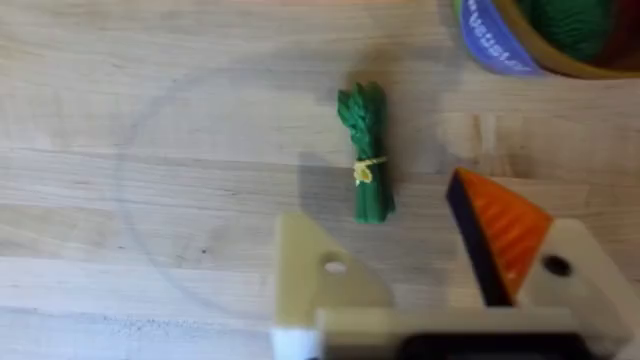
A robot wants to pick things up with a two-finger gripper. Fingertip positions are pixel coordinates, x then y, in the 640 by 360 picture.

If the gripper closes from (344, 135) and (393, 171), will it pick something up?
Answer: No

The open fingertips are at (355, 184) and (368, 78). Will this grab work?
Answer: No

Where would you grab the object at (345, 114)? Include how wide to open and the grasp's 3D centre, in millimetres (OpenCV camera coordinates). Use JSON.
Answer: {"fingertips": [[339, 157], [399, 149]], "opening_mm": 46, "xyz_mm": [39, -23, 274]}

